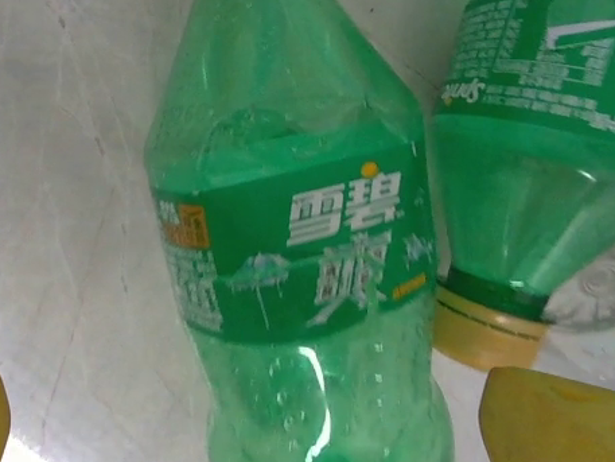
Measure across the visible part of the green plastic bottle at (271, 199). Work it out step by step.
True span ≈ 5.4 cm
Endpoints: (158, 210), (427, 185)
Span in pixels = √((427 − 158)² + (210 − 185)²) = 270 px
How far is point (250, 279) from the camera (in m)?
0.10
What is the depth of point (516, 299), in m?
0.14
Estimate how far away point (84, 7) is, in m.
0.13
